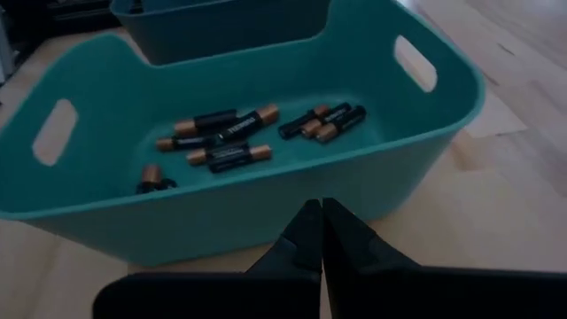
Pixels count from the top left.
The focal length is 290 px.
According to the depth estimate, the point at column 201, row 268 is 16.1 cm from the camera.
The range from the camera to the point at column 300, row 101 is 24.5 cm.
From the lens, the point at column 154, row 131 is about 23.4 cm away.
